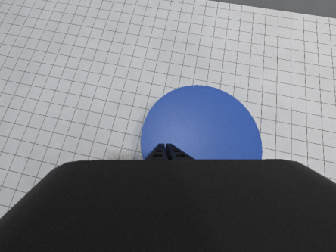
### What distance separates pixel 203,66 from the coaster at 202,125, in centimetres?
Around 6 centimetres

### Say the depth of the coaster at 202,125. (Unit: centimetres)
Around 15 centimetres

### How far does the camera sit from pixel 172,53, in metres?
Around 0.16 metres

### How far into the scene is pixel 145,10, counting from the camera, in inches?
Around 7 inches

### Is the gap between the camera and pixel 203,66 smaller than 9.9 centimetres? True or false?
False

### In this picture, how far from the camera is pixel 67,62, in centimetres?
Around 15 centimetres

